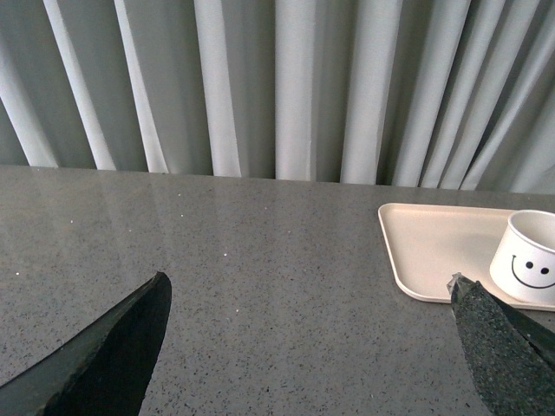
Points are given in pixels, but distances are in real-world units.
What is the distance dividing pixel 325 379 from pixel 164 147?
0.524m

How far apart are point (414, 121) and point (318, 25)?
9.36 inches

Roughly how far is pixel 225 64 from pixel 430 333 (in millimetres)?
493

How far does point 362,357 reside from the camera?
1.162 ft

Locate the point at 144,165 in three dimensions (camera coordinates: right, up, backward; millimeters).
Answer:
(-289, 104, -751)

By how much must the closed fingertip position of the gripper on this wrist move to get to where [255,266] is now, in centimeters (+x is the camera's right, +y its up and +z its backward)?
(-3.8, -5.2, -37.1)

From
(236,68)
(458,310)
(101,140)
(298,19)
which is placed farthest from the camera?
(101,140)

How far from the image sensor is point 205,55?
57.1 centimetres

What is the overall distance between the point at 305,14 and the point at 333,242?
1.141 feet

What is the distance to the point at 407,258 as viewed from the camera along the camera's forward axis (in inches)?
19.37

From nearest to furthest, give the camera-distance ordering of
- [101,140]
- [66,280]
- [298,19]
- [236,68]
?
[66,280] < [298,19] < [236,68] < [101,140]

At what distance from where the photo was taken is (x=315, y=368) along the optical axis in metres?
0.344

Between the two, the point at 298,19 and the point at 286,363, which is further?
the point at 298,19

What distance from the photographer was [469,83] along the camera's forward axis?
552mm

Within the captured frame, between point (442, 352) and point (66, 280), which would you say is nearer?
point (442, 352)

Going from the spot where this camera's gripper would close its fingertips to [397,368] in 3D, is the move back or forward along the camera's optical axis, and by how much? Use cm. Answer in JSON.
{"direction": "forward", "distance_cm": 24.3}

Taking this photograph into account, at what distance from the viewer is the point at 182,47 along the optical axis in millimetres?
602

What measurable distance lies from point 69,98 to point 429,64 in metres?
0.672

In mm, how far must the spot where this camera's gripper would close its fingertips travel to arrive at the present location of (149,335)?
45

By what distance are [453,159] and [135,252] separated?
0.578m

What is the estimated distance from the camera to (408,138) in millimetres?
639

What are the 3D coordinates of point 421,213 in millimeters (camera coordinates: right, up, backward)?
(250, -1, -596)

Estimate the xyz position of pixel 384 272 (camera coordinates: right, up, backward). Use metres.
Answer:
(0.145, -0.080, -0.465)

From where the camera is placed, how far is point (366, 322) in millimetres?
391

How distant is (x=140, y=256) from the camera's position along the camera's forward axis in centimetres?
48.8

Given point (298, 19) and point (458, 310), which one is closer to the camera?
point (458, 310)

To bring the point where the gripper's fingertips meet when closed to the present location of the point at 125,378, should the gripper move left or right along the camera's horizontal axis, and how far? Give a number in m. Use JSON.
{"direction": "left", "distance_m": 0.043}
